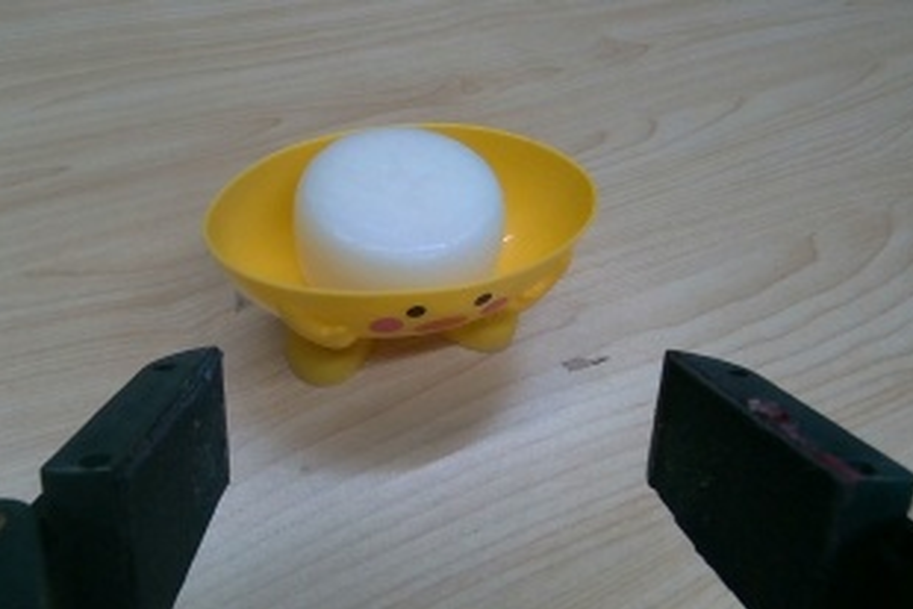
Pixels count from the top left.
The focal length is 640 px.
Prompt: If the fingers spread to 20 centimetres, is the white ball too wide for them? (yes/no)
Response: no

Prompt: If someone slid the white ball over to the yellow duck bowl near x=337, y=319, would it travel up or down in the frame?
Response: down

